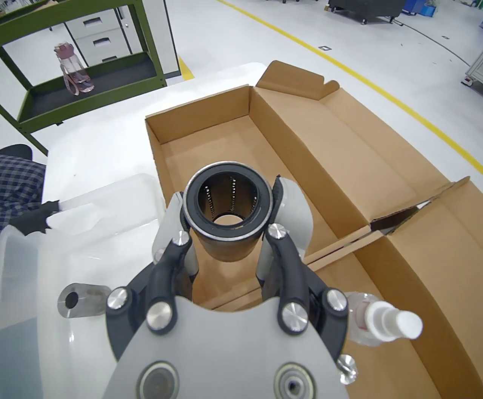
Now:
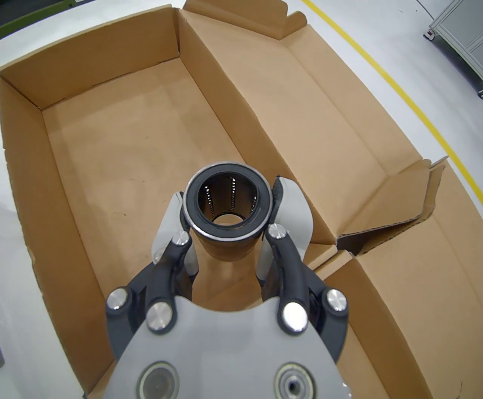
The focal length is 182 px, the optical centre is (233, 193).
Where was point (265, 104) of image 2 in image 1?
[310, 139]
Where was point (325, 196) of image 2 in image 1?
[357, 195]
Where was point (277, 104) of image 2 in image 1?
[318, 139]
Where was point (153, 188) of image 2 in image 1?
hidden
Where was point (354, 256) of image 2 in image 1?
[384, 234]
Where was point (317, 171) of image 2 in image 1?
[350, 179]
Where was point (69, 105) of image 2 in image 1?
[178, 142]
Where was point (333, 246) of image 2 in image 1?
[367, 226]
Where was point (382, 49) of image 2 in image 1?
[420, 99]
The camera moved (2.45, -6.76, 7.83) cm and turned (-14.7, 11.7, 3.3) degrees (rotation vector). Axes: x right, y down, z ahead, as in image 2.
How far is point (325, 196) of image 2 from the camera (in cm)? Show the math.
Same point in image 1: (357, 195)
Lens distortion: too large to triangulate
Depth ≈ 16.0 cm
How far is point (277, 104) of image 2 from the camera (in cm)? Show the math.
Same point in image 1: (318, 139)
Lens distortion: small
Corrected for the turn = (318, 139) rotated by (14.7, -11.7, -3.3) degrees = (278, 85)
Shift in y = 85 - 104 = -19 px
Pixels from centre = 85 - 193 = -108 px
Depth = (focal length × move down - pixels from centre × move ahead) / shift = (182 × (-6.76) - (-108) × 7.83) / (-19) = (-1230.32 - (-845.64)) / (-19) = -384.68 / (-19) = 20.2 cm
